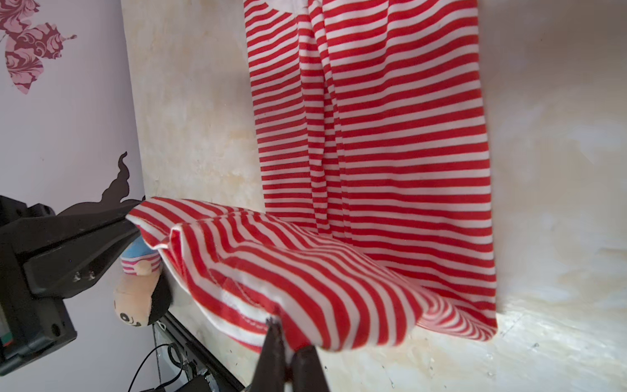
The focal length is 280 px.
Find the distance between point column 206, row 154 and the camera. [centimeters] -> 38.6 centimeters
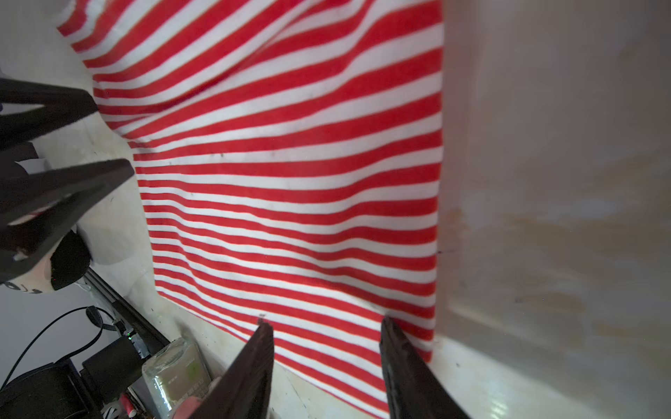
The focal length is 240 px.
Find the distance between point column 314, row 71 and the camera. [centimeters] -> 7.5 centimeters
